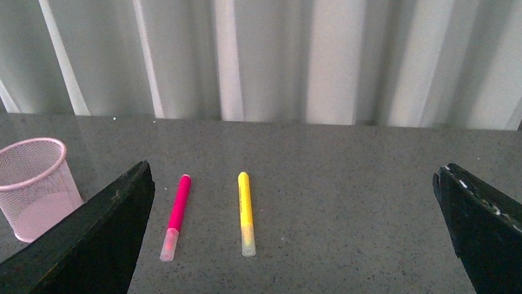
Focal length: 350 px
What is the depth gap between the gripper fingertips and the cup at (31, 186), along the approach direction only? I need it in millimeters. 198 millimeters
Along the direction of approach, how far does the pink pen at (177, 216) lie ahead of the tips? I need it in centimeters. 23 centimeters
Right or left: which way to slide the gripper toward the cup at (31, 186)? left
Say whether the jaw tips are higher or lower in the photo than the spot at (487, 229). higher
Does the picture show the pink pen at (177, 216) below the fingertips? yes
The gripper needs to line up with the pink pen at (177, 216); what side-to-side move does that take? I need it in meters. left 0.12 meters
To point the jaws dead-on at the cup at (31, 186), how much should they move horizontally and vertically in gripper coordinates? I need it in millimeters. left 259 millimeters / down 204 millimeters
